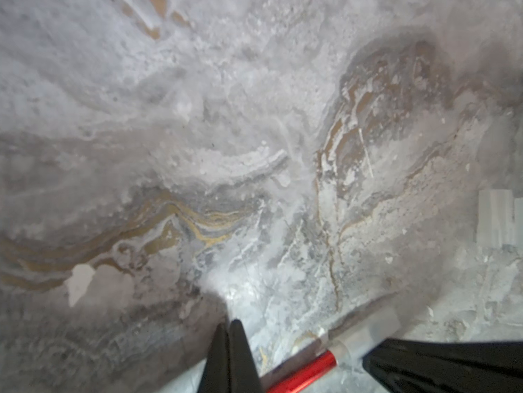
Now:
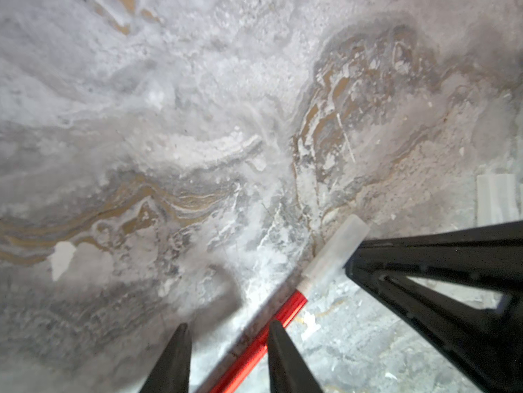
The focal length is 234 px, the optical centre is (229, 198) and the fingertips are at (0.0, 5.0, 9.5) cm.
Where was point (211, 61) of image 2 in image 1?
[241, 70]
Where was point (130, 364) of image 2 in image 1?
[147, 390]
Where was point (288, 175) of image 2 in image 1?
[311, 191]
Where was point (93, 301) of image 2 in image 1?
[111, 327]
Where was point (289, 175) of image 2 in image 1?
[311, 192]
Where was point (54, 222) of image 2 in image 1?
[72, 243]
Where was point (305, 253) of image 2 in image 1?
[323, 270]
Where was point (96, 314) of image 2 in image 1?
[114, 340]
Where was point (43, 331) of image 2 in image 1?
[58, 361]
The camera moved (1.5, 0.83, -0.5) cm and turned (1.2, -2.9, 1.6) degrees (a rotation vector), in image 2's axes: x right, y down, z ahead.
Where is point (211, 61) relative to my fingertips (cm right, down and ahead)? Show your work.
In image 1: (241, 70)
Lens distortion: small
With the camera's turn undone = (241, 70) rotated by (-1.2, 2.9, -1.6) degrees = (249, 75)
Disparity in x = 249 − 211 = 38 px
Pixels from centre = 249 − 229 = 20 px
Depth = (focal length × move right − pixels from centre × move ahead) / disparity = (234 × 1.5 − 20 × (-0.5)) / 38 = (351 − (-10)) / 38 = 361 / 38 = 9.5 cm
Right of the camera ≈ -0.8 cm
Down from the camera ≈ -5.2 cm
From the fingertips = (right, down, depth) − fingertips = (-0.8, -5.2, 9.5) − (0.0, 5.0, 9.5) = (-0.8, -10.2, 0.0) cm
If I closed now, would that point be between the fingertips? no
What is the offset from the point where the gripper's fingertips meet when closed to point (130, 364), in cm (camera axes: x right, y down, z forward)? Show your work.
In image 1: (147, 390)
Lens distortion: small
With the camera's turn undone = (147, 390) rotated by (-1.2, 2.9, -1.6) degrees = (164, 397)
Disparity in x = 164 − 130 = 34 px
Pixels from centre = 164 − 229 = -65 px
Depth = (focal length × move right − pixels from centre × move ahead) / disparity = (234 × 1.5 − (-65) × (-0.5)) / 34 = (351 − 32.5) / 34 = 318.5 / 34 = 9.4 cm
Right of the camera ≈ -4.0 cm
Down from the camera ≈ 6.2 cm
From the fingertips = (right, down, depth) − fingertips = (-4.0, 6.2, 9.4) − (0.0, 5.0, 9.5) = (-4.0, 1.2, -0.1) cm
If I closed now, would that point be between the fingertips? maybe
